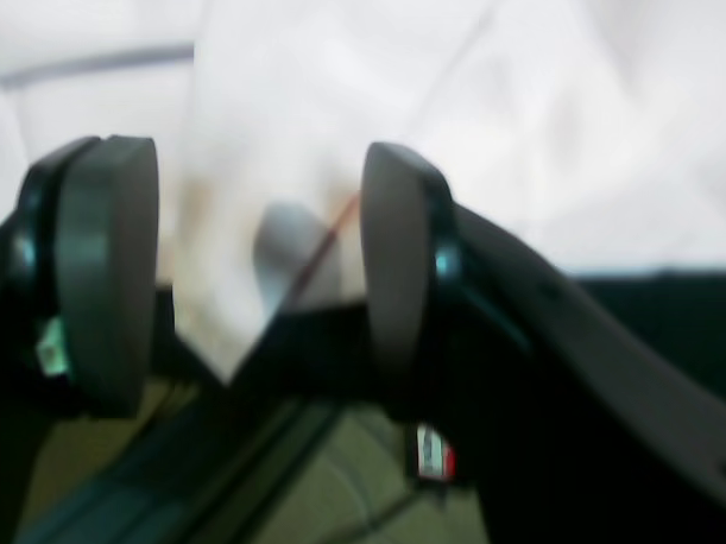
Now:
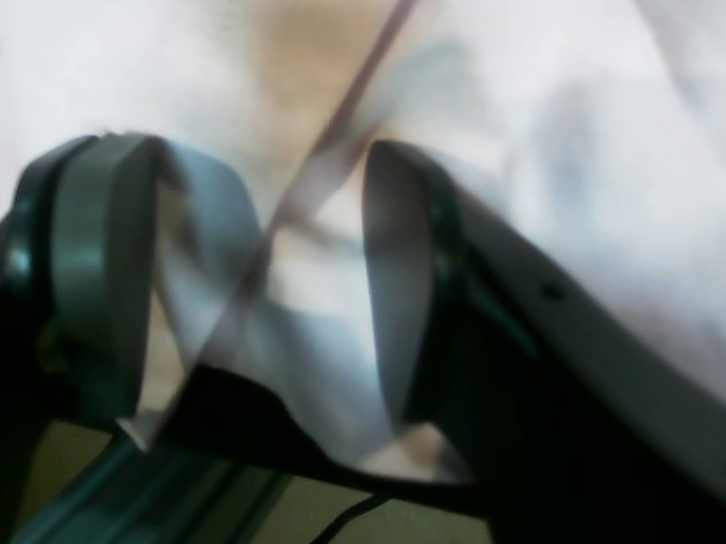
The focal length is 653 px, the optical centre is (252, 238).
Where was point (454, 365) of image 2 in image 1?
on the gripper
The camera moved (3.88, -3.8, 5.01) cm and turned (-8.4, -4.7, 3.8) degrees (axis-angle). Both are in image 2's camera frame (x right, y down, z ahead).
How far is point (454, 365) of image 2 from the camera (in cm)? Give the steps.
Match in image 1: it moves with the camera, so can't triangulate
Depth ≈ 9.0 cm
